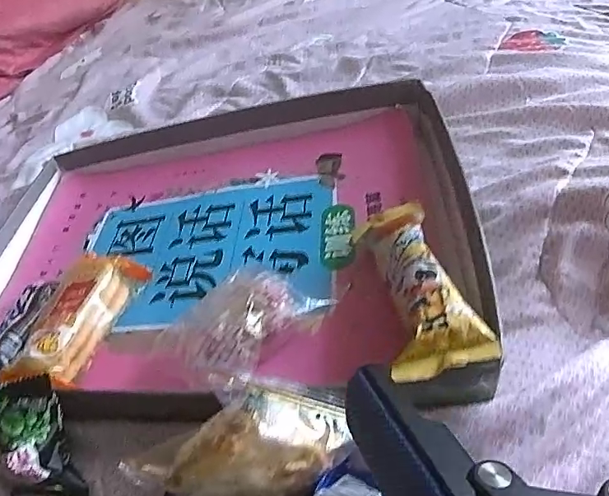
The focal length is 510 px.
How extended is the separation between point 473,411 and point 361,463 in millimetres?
47

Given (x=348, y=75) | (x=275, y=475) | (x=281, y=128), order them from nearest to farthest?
(x=275, y=475) → (x=281, y=128) → (x=348, y=75)

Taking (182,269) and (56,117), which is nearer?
(182,269)

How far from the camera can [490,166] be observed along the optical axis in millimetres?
293

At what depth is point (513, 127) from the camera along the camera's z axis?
1.022ft

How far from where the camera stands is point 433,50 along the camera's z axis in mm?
442

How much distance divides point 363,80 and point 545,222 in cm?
24.6

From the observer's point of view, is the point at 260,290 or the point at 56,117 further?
the point at 56,117

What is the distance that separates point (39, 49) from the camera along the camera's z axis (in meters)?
0.775

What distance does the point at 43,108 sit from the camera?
0.575m

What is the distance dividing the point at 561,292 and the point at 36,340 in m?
0.263

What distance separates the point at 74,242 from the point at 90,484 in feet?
0.616

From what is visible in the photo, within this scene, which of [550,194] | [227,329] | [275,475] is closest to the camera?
[275,475]

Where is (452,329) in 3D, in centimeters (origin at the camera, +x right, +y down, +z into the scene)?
(5.4, 2.8, 17.5)

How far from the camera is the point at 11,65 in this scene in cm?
72.4

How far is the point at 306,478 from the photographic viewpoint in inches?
6.37

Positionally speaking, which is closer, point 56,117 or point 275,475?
point 275,475

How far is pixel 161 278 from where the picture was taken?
0.283 metres

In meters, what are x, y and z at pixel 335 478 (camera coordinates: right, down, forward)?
(0.015, 0.082, 0.171)

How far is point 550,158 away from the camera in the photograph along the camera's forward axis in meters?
0.276

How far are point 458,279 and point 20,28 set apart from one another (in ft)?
2.685

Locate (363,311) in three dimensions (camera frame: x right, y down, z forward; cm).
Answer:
(2.8, 3.0, 23.6)

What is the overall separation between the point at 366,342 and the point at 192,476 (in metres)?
0.099
